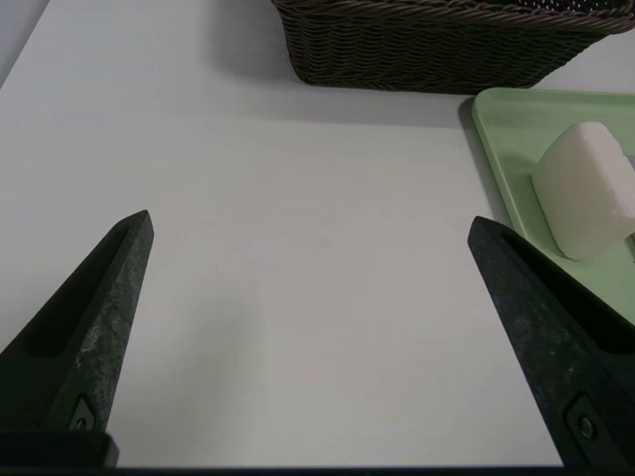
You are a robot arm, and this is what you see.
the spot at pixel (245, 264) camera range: 29.1 cm
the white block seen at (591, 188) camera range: 30.1 cm
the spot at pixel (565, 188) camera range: 32.3 cm
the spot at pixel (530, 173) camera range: 37.2 cm
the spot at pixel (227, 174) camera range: 33.2 cm
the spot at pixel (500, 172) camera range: 35.1 cm
